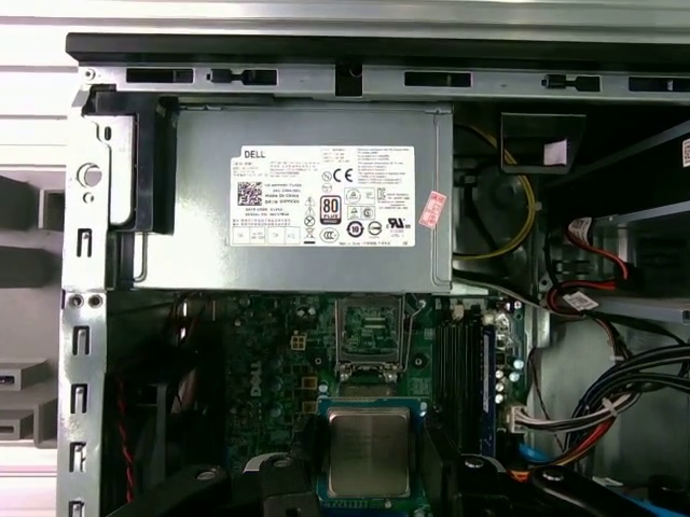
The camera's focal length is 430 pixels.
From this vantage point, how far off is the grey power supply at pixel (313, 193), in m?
Approx. 0.179 m.
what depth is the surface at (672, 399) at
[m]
Approx. 0.337 m.
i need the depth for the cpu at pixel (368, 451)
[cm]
Approx. 15.4 cm.
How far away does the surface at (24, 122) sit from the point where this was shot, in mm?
Approx. 340 mm.
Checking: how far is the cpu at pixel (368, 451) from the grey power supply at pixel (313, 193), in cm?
Approx. 10.3 cm.
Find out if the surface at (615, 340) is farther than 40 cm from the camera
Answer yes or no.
No.
